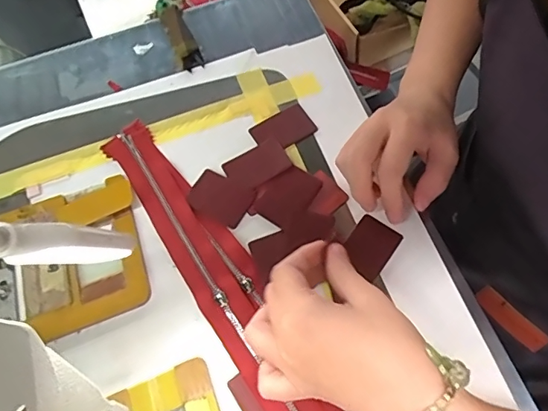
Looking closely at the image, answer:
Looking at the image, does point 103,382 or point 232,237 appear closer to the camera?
point 103,382

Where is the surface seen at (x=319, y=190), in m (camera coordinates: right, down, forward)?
(0.036, -0.012, 0.391)

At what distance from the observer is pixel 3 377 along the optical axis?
0.159 m

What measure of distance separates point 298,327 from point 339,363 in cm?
2.7

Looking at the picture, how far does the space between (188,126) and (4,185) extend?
0.514 feet

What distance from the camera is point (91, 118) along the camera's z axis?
451mm

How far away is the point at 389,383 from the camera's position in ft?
0.817

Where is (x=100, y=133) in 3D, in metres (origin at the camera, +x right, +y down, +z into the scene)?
(-0.151, -0.064, 0.442)

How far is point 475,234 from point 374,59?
17.23 inches

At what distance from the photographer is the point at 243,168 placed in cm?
41.2

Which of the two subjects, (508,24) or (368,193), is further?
(368,193)

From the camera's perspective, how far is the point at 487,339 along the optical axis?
0.334 meters

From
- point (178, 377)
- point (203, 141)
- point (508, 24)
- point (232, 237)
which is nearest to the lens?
point (508, 24)

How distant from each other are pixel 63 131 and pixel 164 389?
24.2cm

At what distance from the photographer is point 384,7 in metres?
0.741

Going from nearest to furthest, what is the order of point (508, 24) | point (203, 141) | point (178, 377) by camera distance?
point (508, 24) → point (178, 377) → point (203, 141)

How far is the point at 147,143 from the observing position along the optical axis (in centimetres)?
42.9

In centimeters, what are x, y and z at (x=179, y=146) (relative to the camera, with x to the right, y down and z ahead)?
(-8.1, -5.2, 42.9)

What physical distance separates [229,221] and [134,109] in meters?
0.148

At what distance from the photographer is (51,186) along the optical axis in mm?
422

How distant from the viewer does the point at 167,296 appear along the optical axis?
0.376 metres

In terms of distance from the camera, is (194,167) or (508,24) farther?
(194,167)

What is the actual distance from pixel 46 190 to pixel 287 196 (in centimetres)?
19.9
